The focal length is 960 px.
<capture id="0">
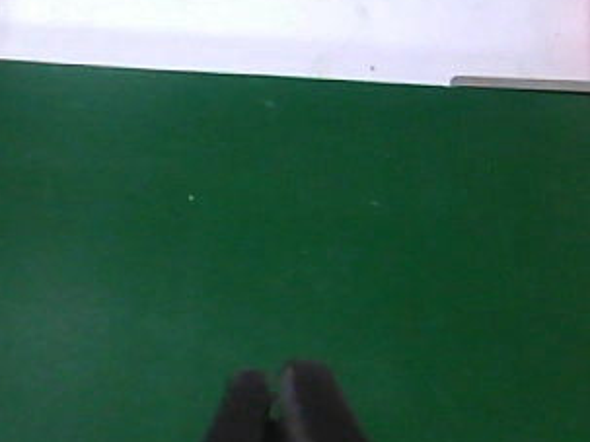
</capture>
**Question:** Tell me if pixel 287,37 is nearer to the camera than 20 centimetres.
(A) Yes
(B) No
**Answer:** (B) No

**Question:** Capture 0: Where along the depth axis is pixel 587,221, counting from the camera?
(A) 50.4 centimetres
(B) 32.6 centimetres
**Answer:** (B) 32.6 centimetres

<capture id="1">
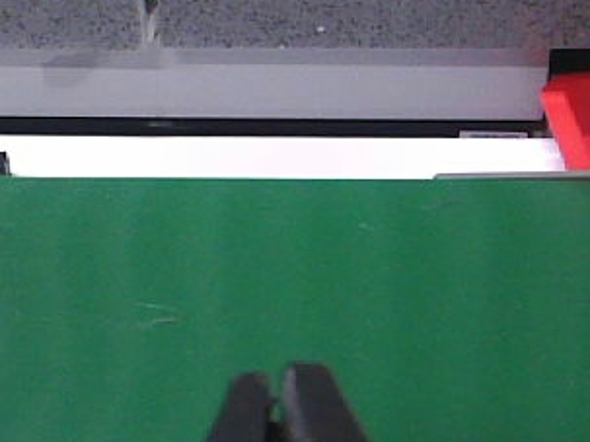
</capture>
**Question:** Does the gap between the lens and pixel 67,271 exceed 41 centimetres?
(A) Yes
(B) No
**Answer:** (B) No

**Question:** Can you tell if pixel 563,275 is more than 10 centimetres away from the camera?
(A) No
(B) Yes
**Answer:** (B) Yes

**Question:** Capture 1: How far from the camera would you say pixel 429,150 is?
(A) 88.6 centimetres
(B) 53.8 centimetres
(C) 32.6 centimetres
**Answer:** (B) 53.8 centimetres

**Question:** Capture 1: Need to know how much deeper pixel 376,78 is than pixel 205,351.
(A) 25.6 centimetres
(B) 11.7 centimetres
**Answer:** (A) 25.6 centimetres

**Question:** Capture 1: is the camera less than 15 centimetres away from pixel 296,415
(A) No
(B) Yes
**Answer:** (B) Yes

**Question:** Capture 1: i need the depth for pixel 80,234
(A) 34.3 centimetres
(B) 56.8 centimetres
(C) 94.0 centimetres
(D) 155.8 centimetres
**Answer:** (A) 34.3 centimetres

